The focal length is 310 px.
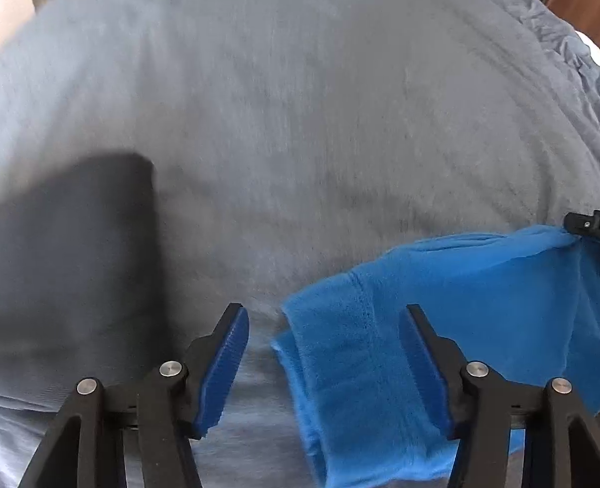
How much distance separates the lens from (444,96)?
29.0 cm

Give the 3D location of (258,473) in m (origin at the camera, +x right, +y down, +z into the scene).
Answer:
(-0.027, 0.134, 0.143)

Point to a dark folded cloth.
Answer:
(43,252)

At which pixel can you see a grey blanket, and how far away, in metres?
(302, 92), 0.262 metres

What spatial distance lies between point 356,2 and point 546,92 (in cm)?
36.3

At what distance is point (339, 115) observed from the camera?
0.25 meters

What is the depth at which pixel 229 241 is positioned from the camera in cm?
19.9

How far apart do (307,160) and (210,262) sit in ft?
0.34

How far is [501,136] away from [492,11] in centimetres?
57.3

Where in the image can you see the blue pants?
[493,317]

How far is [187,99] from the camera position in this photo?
248 millimetres

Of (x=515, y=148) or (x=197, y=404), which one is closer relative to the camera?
(x=197, y=404)

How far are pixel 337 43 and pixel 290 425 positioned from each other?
0.38 m

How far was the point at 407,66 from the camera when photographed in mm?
305

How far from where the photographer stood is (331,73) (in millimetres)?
279

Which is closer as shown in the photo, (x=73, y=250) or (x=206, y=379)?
(x=206, y=379)

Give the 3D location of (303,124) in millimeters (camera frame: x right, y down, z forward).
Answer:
(2, -99, 245)

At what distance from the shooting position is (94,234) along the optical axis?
137 mm

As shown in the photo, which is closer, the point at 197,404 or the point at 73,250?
the point at 197,404

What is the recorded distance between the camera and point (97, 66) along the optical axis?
269mm
